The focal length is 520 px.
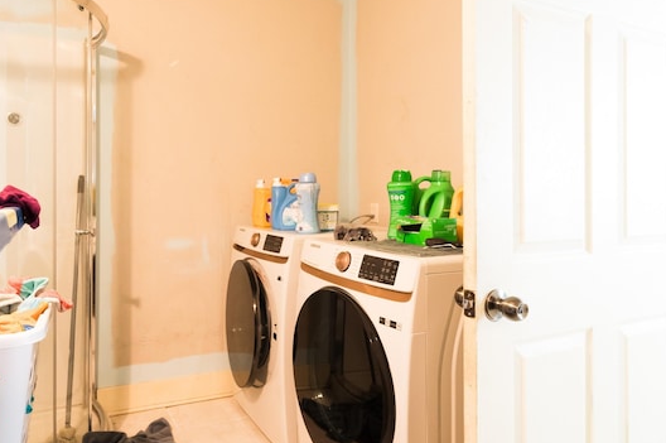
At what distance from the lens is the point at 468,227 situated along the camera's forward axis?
1042 mm

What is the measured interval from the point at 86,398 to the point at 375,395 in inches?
55.0

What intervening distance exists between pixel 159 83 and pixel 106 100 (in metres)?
0.27

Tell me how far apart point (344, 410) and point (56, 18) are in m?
1.77

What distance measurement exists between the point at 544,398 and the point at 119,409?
2.18m

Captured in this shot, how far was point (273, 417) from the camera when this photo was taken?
7.17 feet

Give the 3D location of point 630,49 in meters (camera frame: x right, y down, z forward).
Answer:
(0.74, -0.43, 1.25)

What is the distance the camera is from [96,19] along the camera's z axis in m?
2.17

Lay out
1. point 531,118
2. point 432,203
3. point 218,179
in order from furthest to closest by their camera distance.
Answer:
point 218,179 → point 432,203 → point 531,118

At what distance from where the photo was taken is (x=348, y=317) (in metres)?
1.60

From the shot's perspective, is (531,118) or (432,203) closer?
(531,118)

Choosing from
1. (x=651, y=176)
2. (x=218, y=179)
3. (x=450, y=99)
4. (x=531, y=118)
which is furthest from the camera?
(x=218, y=179)

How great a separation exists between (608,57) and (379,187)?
1.76 meters

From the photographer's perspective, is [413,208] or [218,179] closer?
[413,208]

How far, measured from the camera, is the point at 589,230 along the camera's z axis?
3.92 feet

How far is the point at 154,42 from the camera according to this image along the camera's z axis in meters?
2.63

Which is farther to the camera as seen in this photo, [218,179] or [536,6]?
[218,179]

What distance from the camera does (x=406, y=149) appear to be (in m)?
2.66

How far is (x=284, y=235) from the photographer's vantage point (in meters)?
2.13

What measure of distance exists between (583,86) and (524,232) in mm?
386

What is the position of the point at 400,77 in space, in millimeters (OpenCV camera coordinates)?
(358, -761, 2697)

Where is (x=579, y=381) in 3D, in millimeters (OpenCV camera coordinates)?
(577, 374, 1194)

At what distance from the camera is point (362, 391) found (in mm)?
1533
